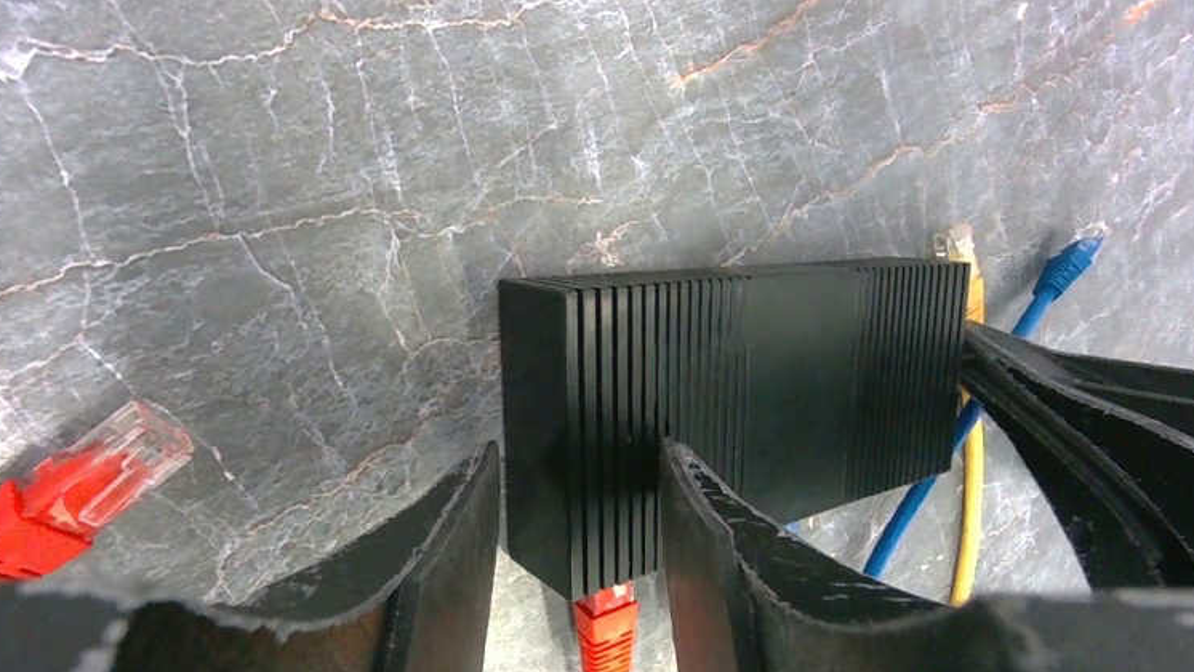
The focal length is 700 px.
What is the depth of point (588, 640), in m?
0.17
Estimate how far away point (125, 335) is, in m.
0.12
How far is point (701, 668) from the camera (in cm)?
9.2
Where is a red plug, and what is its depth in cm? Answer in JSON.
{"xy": [32, 525], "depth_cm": 10.1}
